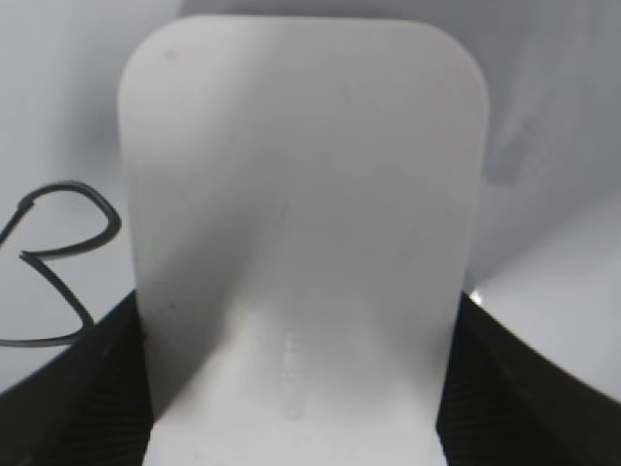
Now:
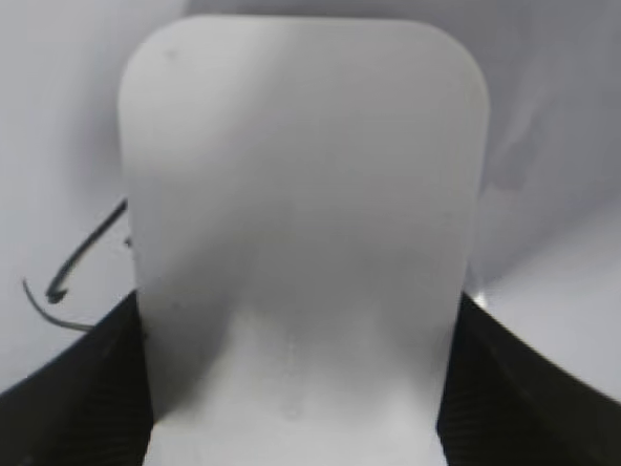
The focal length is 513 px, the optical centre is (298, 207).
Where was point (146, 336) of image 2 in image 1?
on the gripper
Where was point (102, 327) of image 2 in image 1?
on the gripper
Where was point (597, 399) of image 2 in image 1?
on the gripper
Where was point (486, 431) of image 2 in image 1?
on the gripper
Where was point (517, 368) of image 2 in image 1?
on the gripper
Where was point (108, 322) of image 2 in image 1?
on the gripper
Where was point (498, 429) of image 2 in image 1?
on the gripper
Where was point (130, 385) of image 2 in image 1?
on the gripper
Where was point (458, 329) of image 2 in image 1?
on the gripper
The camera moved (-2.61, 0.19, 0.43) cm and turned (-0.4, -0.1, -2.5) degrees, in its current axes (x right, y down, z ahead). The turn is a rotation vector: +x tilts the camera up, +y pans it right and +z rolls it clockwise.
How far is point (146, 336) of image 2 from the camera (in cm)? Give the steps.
Same point in image 1: it moves with the camera, so can't triangulate
Depth by eye: about 10.0 cm
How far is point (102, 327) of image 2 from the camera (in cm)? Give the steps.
Same point in image 1: it moves with the camera, so can't triangulate
Depth by eye: about 9.5 cm
